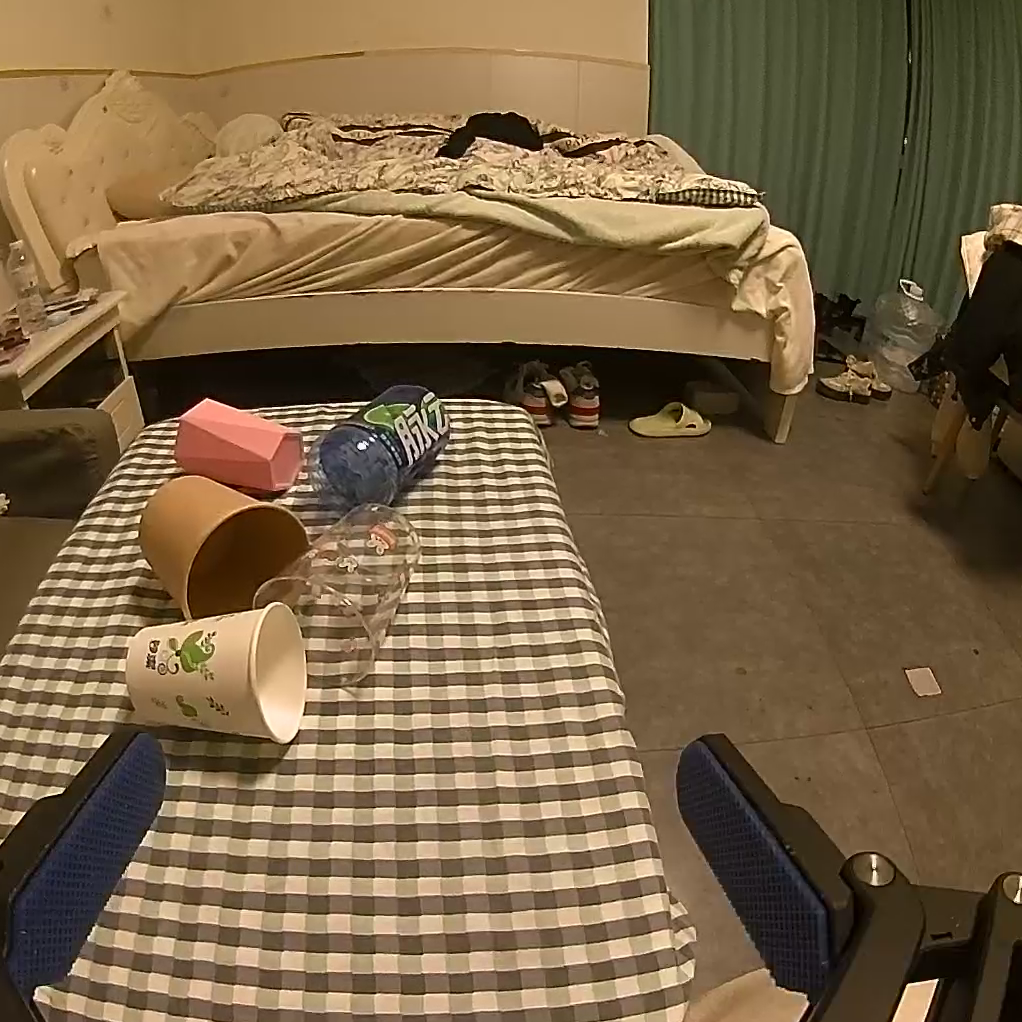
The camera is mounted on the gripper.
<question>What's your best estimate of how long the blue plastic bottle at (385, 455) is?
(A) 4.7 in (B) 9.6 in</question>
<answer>(A) 4.7 in</answer>
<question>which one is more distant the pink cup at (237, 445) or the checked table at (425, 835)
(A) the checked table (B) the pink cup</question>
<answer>(B) the pink cup</answer>
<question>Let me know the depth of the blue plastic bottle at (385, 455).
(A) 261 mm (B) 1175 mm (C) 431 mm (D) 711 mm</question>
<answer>(C) 431 mm</answer>
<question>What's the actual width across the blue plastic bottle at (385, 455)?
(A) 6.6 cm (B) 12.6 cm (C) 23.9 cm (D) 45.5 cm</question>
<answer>(A) 6.6 cm</answer>
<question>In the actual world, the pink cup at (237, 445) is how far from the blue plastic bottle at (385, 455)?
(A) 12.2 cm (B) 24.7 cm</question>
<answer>(A) 12.2 cm</answer>
